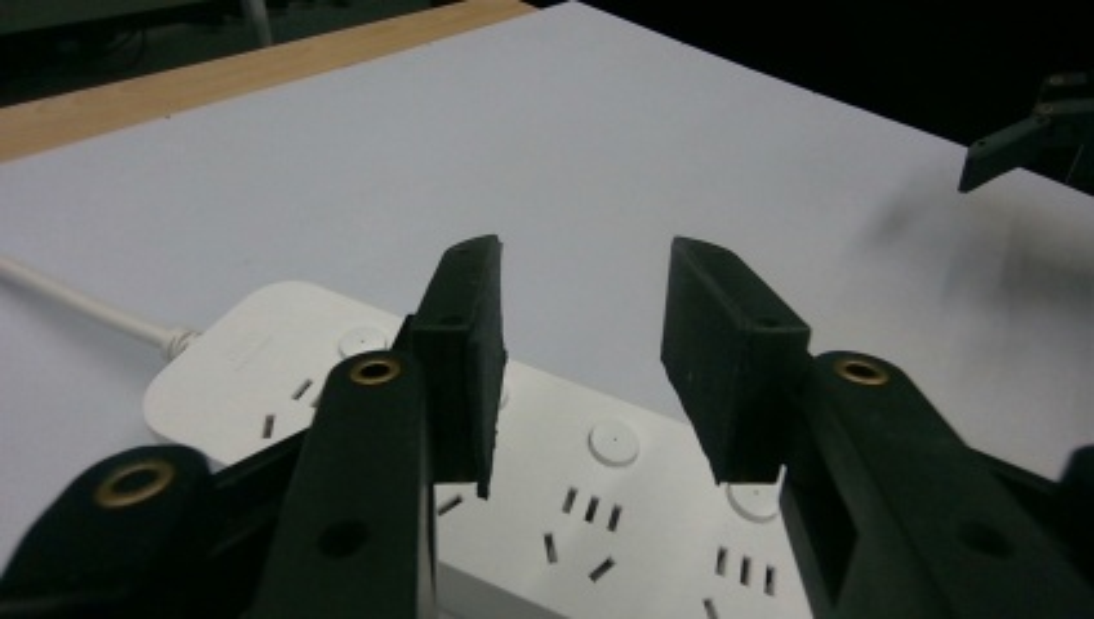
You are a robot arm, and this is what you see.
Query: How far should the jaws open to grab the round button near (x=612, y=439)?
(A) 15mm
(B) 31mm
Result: (A) 15mm
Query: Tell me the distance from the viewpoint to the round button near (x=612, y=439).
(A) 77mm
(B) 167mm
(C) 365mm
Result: (B) 167mm
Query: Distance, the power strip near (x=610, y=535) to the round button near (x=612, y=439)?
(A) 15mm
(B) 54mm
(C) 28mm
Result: (C) 28mm
